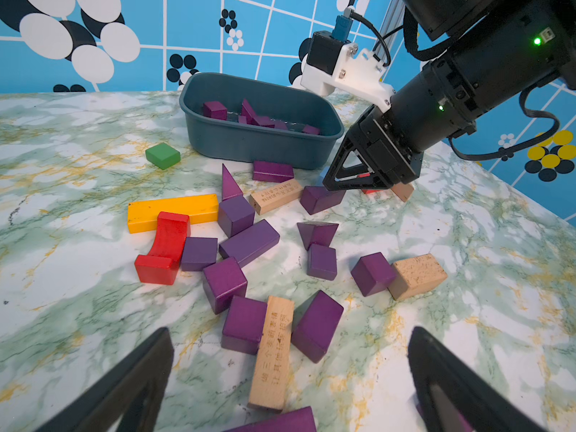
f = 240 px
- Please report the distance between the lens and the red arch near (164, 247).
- 23.3 centimeters or so.
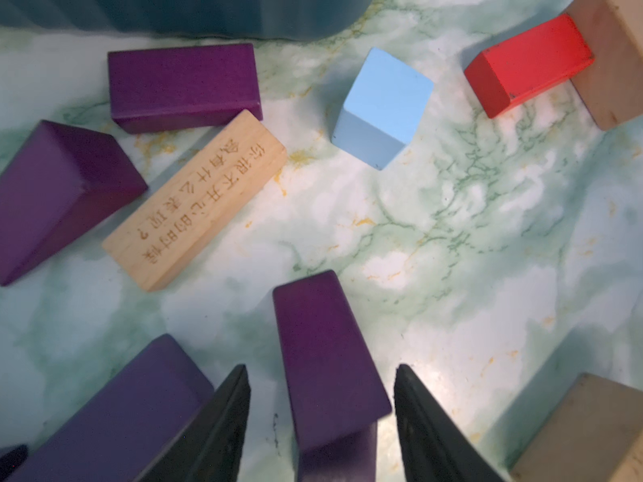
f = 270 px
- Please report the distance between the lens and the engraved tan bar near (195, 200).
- 10.6 centimeters or so.
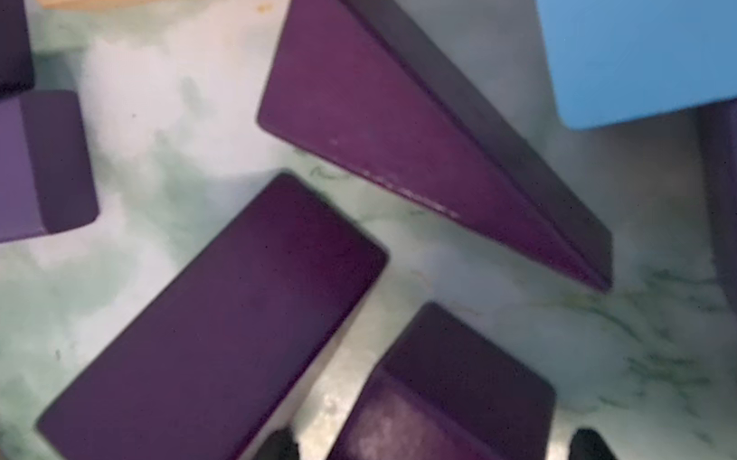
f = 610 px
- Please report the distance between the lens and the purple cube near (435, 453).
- 9.7 centimeters or so.
